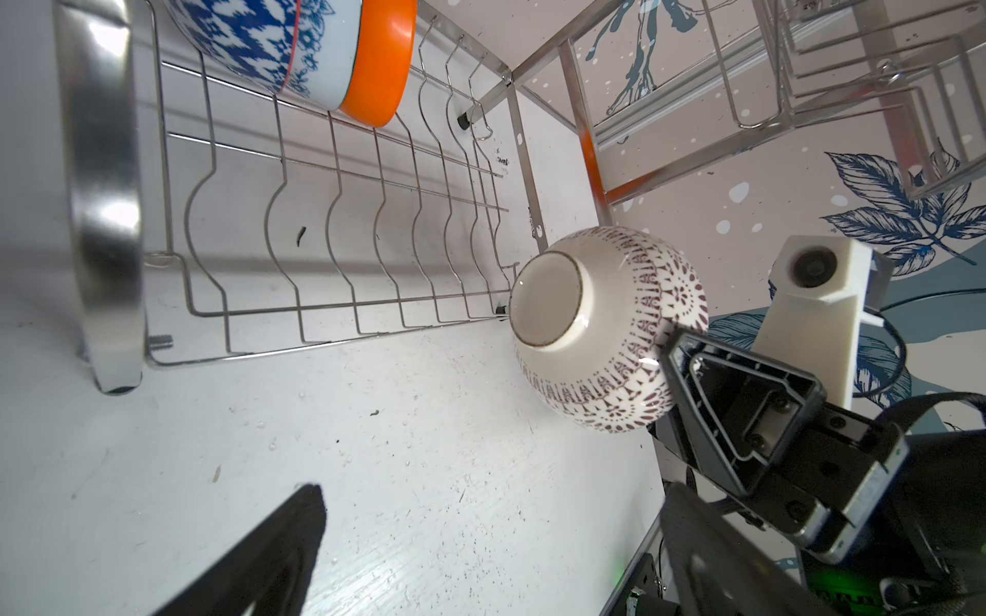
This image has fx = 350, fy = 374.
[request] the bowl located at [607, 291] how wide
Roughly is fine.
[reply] 78 mm
